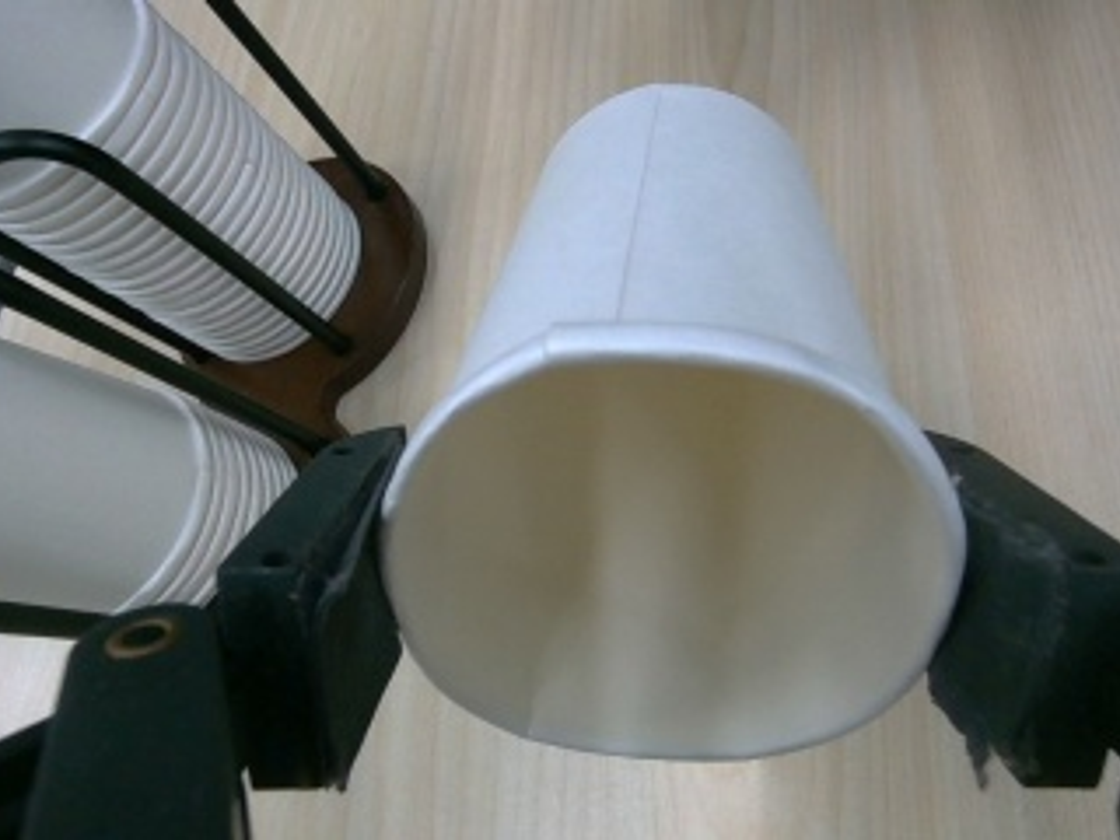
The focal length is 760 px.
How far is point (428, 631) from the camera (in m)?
0.085
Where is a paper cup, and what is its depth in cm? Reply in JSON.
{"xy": [743, 635], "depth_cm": 9.0}
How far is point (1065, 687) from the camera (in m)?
0.068
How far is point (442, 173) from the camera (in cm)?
29.7
